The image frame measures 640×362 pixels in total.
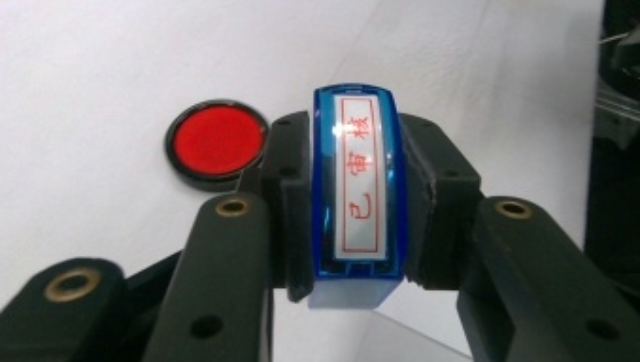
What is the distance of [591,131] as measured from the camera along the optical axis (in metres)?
0.313

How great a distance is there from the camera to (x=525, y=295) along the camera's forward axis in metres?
0.060

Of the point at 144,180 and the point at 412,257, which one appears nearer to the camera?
the point at 412,257

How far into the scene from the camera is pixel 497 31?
1.215ft

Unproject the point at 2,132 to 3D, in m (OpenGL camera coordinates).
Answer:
(-0.209, 0.032, -0.270)

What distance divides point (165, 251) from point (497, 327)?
20.0 centimetres

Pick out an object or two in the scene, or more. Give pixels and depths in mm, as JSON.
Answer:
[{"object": "blue stamp", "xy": [355, 191], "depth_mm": 99}]

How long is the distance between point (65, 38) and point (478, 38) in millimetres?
343

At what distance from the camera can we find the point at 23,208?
242mm

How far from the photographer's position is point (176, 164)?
0.829ft

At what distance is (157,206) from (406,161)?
0.630 feet

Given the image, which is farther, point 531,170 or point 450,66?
point 450,66

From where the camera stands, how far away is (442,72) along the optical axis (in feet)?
1.097

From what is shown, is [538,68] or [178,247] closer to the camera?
[178,247]

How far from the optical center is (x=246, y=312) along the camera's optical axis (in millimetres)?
56

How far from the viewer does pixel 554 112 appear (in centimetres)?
32.0

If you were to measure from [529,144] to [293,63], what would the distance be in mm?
190

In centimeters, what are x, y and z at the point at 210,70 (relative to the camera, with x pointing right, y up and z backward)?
(-8.4, 8.5, -31.6)
